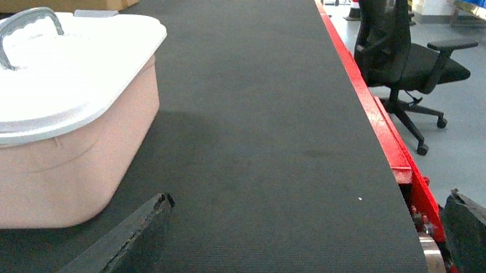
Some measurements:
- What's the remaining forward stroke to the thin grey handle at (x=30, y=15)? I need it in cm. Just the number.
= 32.2
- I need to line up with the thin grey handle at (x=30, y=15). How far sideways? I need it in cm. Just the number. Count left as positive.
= 29.6
